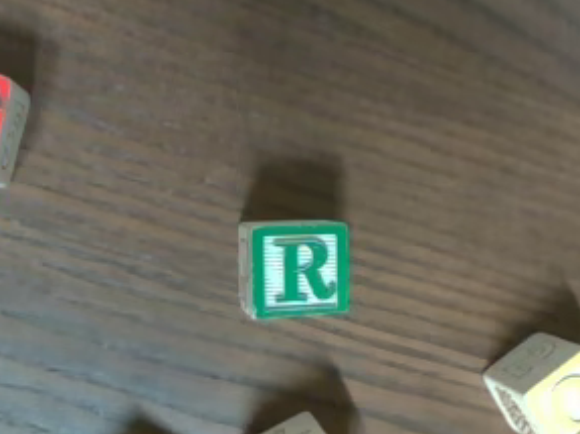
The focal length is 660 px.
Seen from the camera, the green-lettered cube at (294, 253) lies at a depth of 19.6 cm.
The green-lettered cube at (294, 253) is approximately 3.2 cm in width.
